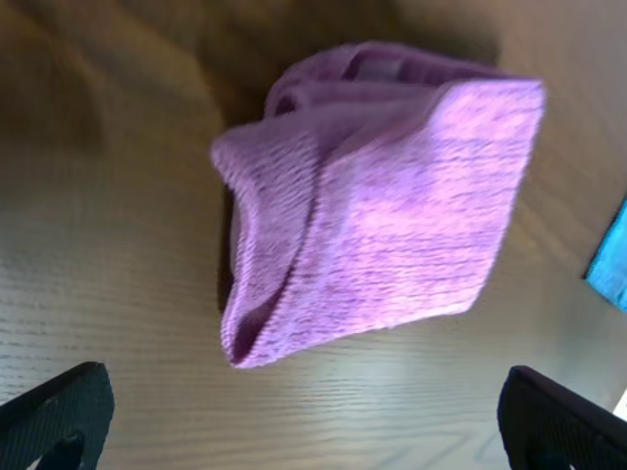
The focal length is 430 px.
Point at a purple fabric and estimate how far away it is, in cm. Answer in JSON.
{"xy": [374, 170], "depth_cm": 13.9}
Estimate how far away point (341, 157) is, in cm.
12.8
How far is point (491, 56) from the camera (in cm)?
22.7
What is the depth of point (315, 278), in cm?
15.1
